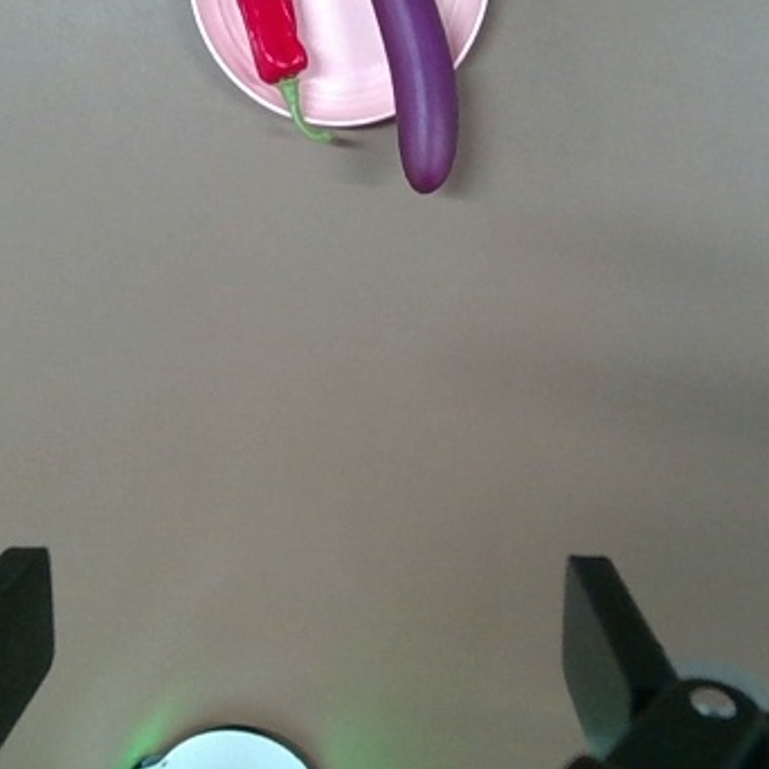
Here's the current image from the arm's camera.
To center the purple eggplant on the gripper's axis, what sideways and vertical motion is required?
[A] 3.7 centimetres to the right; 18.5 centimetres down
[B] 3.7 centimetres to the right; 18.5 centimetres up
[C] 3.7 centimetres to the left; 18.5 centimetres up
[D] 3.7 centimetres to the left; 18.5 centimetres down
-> B
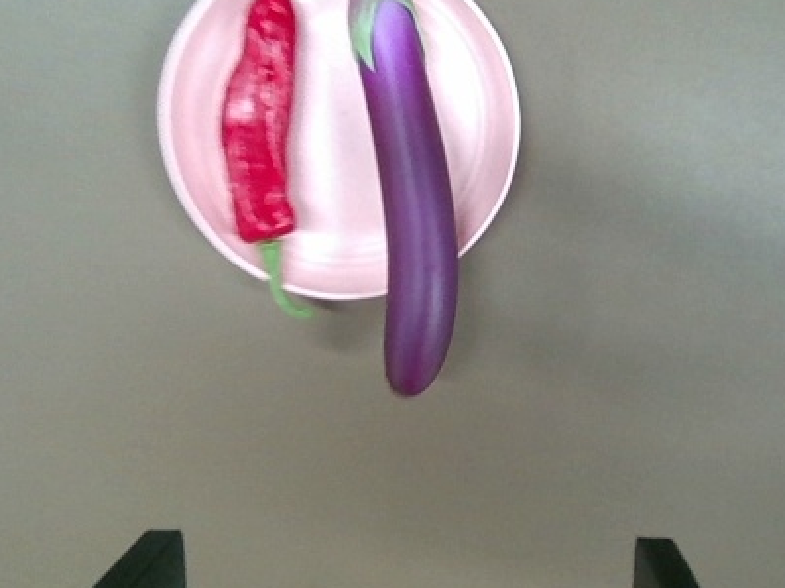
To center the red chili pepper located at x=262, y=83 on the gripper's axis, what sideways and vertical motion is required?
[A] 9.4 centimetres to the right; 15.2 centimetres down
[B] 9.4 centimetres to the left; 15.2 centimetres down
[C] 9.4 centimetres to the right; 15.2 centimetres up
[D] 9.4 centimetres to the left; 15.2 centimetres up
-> D
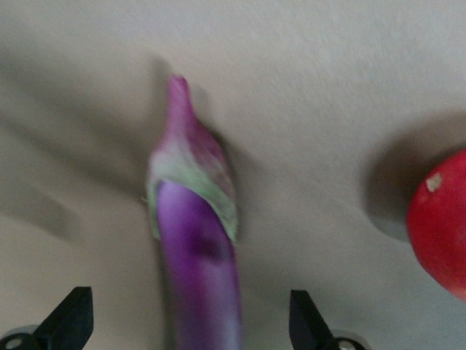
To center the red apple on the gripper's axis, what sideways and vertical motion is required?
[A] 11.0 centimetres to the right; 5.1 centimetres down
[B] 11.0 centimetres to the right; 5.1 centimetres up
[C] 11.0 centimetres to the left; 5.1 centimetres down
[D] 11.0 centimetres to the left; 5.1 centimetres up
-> B
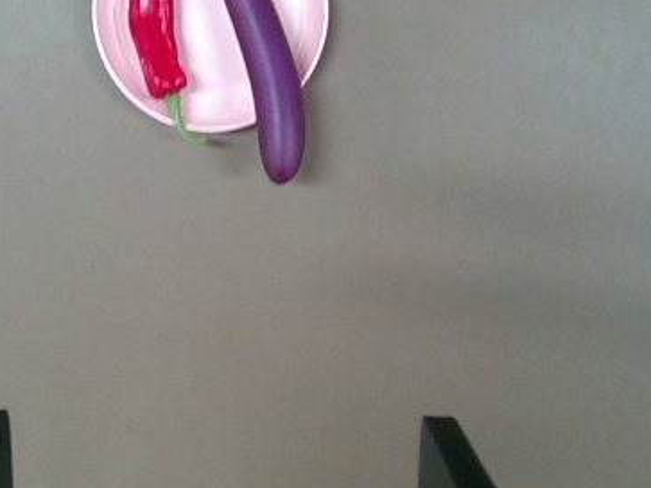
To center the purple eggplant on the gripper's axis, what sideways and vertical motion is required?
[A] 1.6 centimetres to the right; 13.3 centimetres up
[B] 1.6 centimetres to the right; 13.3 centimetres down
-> A
